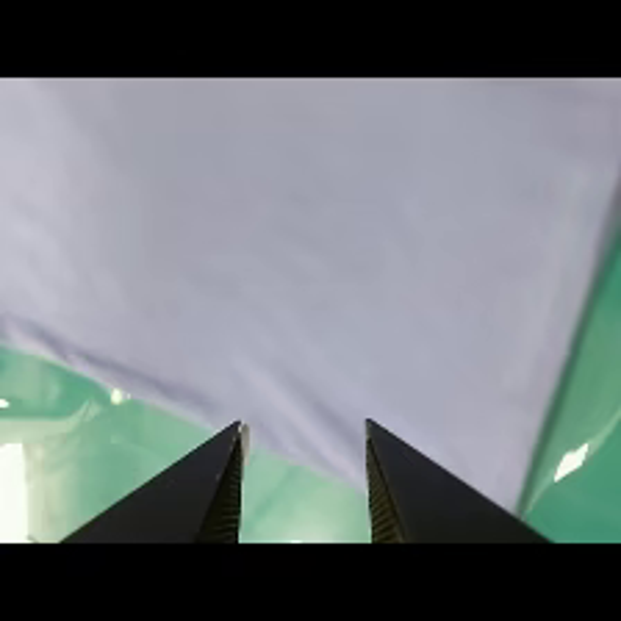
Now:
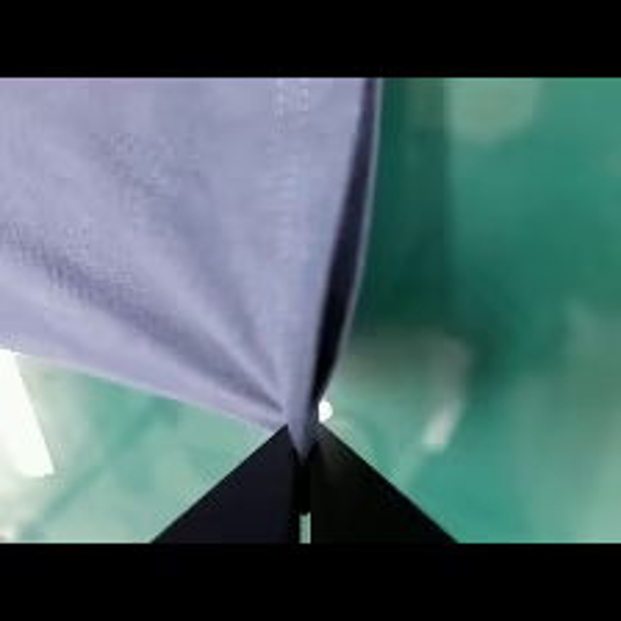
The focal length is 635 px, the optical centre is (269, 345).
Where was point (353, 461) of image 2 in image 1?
on the gripper
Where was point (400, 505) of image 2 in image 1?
on the gripper
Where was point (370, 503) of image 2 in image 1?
on the gripper
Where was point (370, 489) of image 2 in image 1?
on the gripper
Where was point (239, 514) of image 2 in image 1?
on the gripper
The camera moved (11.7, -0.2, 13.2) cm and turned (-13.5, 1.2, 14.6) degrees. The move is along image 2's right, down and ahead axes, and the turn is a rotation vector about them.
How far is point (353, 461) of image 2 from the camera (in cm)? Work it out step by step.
Match in image 1: it moves with the camera, so can't triangulate
Depth by eye ≈ 14.0 cm
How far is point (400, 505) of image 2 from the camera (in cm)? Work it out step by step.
Match in image 1: it moves with the camera, so can't triangulate
Depth by eye ≈ 11.7 cm
